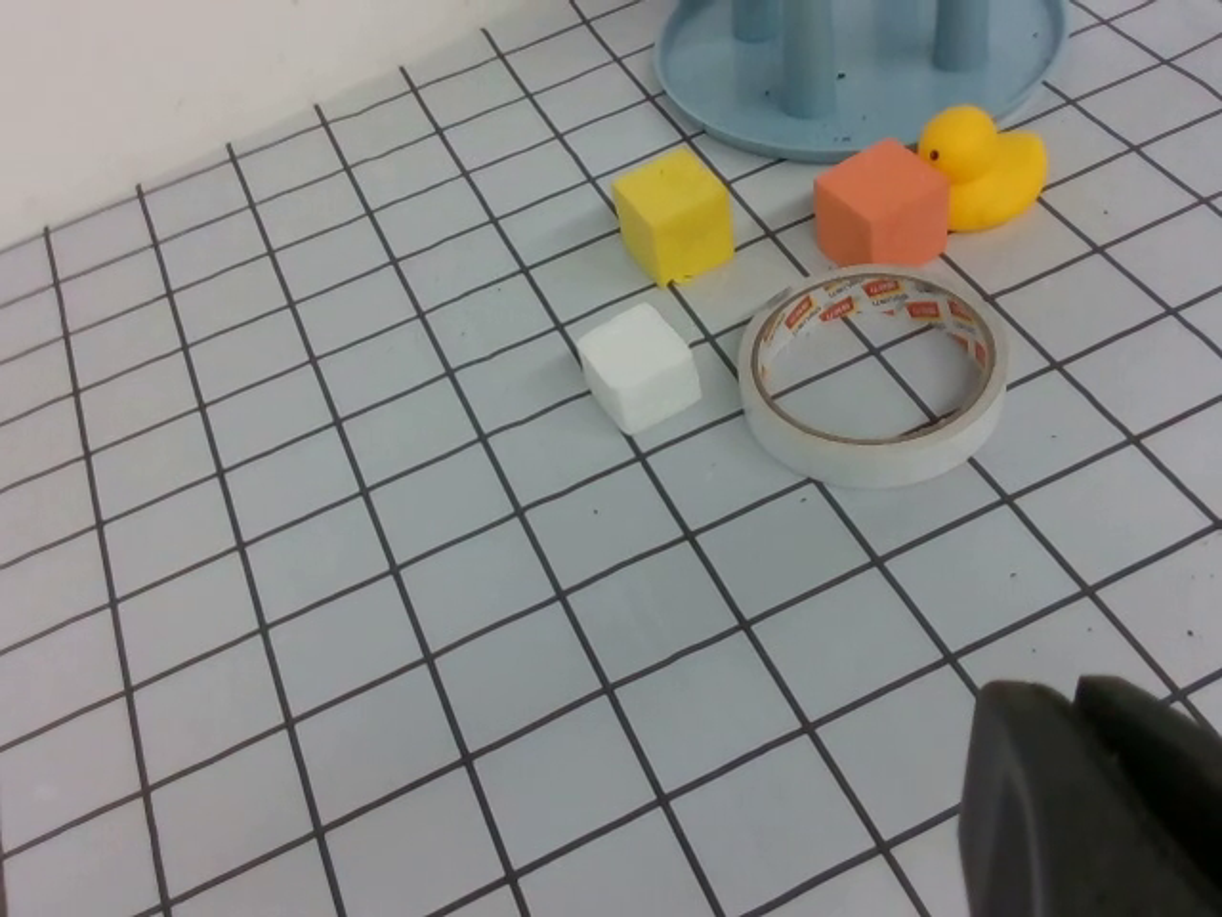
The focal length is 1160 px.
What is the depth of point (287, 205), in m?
0.56
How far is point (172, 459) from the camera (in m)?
0.46
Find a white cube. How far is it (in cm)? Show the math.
Location: (638, 363)
Opposite edges: (612, 320), (666, 417)
Size in pixels = √((666 - 612)² + (417 - 320)²) = 111 px
Actual size ≈ 4.1 cm
Depth = focal length · actual size / size in pixels = 1160 · 4.1 / 111 = 42.8 cm
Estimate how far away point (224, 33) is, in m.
0.57
